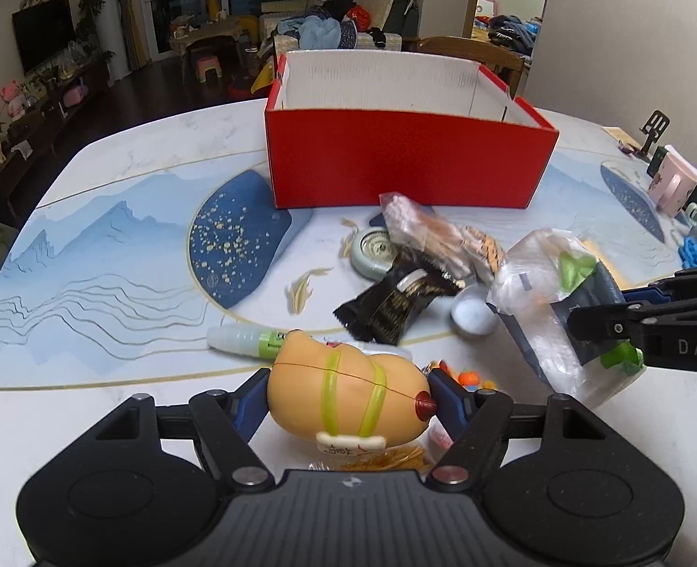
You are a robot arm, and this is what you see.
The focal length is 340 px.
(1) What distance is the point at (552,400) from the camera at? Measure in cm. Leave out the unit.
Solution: 8.6
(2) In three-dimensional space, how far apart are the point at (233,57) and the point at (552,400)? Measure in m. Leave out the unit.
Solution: 3.759
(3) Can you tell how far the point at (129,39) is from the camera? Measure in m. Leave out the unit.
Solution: 2.825
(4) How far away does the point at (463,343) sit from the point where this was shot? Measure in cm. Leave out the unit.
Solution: 24.8
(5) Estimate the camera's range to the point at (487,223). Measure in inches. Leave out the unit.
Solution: 13.2
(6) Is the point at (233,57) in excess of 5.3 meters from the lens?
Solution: no
